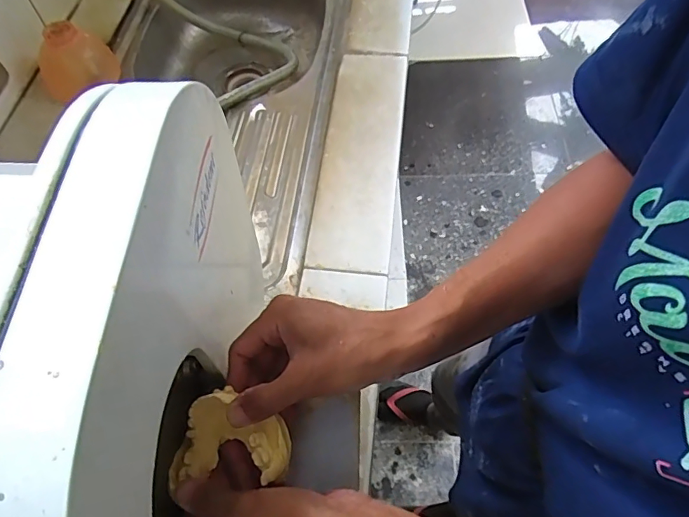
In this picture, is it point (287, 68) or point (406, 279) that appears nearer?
point (287, 68)

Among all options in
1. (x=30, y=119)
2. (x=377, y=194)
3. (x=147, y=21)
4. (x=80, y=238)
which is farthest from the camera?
(x=147, y=21)

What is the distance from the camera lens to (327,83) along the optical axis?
0.75m

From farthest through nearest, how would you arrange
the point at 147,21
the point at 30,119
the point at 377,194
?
the point at 147,21 > the point at 30,119 > the point at 377,194

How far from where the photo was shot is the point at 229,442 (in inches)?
12.33

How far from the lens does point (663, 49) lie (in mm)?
305

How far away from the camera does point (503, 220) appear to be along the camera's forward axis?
5.300ft

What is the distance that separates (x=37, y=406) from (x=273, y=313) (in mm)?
176

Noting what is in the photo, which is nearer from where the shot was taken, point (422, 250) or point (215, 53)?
point (215, 53)

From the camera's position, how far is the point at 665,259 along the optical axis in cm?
23.6

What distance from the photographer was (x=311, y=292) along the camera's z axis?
579 millimetres

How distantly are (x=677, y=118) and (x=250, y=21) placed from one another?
920 mm

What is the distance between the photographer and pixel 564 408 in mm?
320

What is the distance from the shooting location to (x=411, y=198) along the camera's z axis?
5.412 ft

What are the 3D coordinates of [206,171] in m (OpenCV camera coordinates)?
(-0.082, -0.051, 0.285)

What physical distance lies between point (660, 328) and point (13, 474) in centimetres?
26.6

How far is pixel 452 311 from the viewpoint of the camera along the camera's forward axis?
1.048 ft

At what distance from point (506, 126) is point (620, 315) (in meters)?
1.72

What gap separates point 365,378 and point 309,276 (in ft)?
0.98

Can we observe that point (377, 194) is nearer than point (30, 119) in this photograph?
Yes

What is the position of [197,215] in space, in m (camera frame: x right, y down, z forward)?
(-0.084, -0.024, 0.272)

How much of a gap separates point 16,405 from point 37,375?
0.01 meters

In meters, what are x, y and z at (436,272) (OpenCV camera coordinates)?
(0.282, 0.046, 1.524)
